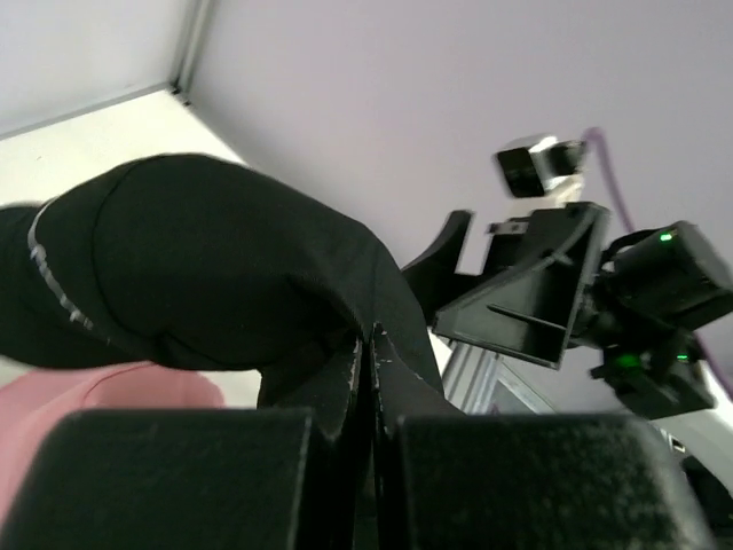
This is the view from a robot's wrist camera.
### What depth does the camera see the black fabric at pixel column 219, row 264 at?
15.9 cm

